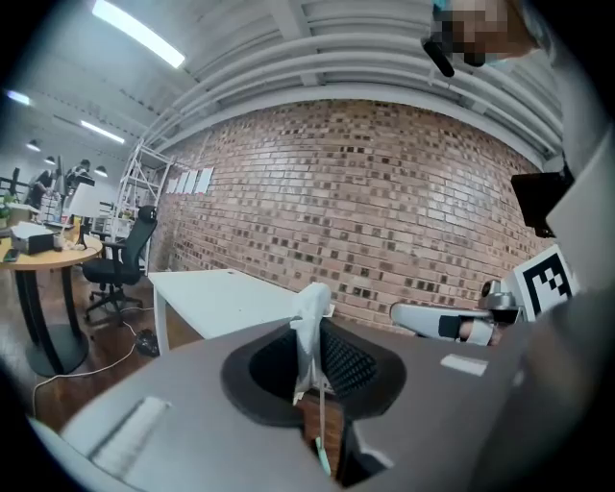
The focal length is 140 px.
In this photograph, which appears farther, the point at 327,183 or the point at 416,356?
the point at 327,183

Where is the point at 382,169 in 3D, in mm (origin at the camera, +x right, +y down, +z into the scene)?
(488, -481, 805)

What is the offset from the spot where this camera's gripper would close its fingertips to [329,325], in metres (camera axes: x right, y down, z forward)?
(0.007, 0.002, -0.019)

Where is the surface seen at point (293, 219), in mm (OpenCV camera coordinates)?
(-87, -166, 948)

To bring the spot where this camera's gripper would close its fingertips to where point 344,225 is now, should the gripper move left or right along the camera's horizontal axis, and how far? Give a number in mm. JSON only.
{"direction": "right", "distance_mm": 219}

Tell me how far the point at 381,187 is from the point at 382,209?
14.4 centimetres

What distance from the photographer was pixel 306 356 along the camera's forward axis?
0.273 ft

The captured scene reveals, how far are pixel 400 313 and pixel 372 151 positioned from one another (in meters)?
1.048

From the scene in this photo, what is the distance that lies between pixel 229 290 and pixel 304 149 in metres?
1.072

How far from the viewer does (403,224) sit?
0.749m

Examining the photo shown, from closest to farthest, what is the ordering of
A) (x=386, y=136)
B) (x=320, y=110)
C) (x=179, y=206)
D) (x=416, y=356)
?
1. (x=416, y=356)
2. (x=386, y=136)
3. (x=320, y=110)
4. (x=179, y=206)

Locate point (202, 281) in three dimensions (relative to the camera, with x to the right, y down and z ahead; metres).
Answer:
(-0.546, 0.191, 0.651)

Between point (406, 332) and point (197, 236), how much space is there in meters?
1.859

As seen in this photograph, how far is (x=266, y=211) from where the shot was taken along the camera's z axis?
101.6 cm

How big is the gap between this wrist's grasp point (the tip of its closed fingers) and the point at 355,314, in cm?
80.6

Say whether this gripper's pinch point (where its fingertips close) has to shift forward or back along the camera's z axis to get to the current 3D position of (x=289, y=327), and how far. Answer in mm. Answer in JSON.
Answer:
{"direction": "back", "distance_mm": 20}

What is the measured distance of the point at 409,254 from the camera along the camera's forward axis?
28.47 inches

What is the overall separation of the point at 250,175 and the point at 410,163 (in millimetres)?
1205

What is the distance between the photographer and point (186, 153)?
1571 mm

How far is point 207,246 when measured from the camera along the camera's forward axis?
3.853 ft

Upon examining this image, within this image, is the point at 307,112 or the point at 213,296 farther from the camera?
the point at 307,112

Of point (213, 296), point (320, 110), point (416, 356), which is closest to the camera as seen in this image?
point (416, 356)

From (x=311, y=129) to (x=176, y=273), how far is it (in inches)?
53.60

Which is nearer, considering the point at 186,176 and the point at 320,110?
the point at 320,110

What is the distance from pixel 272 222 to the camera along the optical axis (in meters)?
0.992

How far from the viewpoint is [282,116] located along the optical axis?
1.088 meters

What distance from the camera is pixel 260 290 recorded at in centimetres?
78.2
